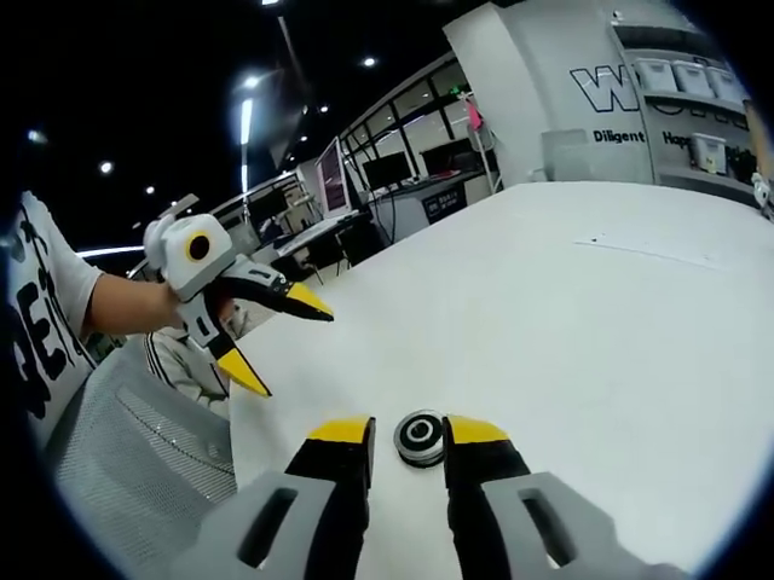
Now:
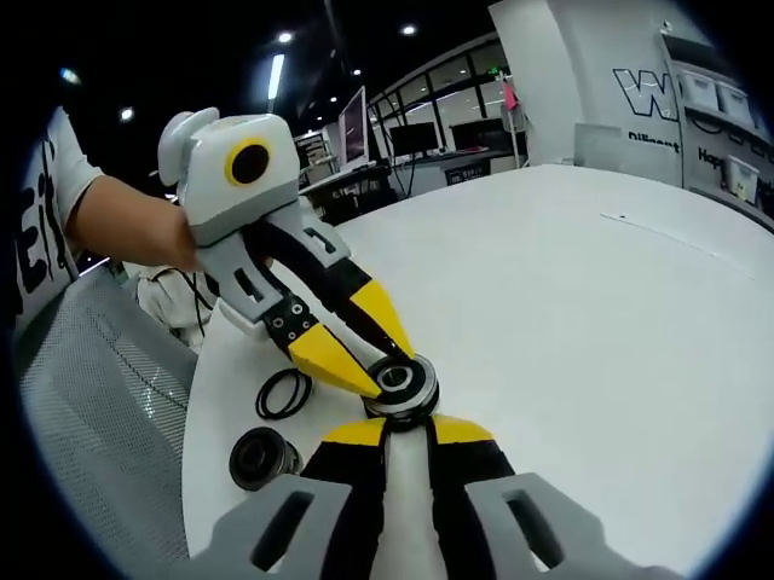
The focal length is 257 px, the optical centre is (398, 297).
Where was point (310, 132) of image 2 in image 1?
[284, 173]
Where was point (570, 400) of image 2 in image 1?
[542, 426]
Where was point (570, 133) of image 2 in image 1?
[537, 144]
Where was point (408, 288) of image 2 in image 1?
[407, 346]
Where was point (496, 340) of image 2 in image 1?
[483, 386]
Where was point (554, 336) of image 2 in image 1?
[529, 377]
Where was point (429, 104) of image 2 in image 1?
[397, 131]
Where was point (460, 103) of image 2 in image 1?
[426, 126]
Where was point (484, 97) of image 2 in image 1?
[449, 117]
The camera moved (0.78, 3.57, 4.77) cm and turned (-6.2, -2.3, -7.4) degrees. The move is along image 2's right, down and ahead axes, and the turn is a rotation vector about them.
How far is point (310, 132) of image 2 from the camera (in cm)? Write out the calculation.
Match in image 1: (284, 173)
Lens distortion: too large to triangulate
Depth by eye: about 398.3 cm
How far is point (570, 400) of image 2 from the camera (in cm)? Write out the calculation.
Match in image 1: (542, 426)
Lens distortion: too large to triangulate
Depth by eye: about 10.6 cm
